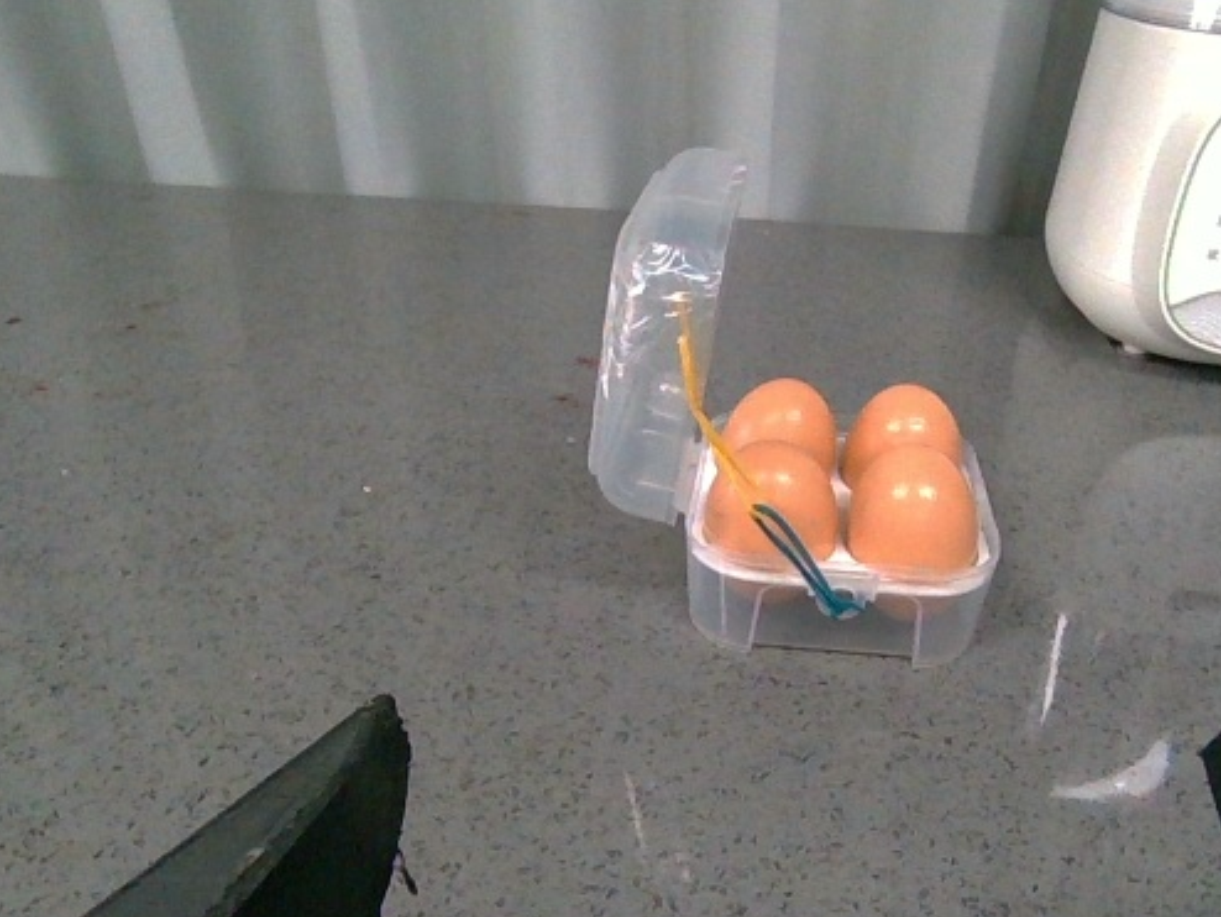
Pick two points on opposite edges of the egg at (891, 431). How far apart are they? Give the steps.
Real size ~ 3.9 cm
Endpoints: (847, 441), (956, 417)
Size in the image = sqrt((956 - 847)**2 + (441 - 417)**2) = 112 px
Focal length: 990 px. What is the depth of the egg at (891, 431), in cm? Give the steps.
Distance from the camera = focal length * real size / size in the image = 990 * 3.9 / 112 = 34.5 cm
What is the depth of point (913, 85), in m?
0.701
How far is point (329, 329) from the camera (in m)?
0.545
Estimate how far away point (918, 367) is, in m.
0.529
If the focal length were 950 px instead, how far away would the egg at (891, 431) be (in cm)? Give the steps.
Distance from the camera = focal length * real size / size in the image = 950 * 3.9 / 112 = 33.1 cm
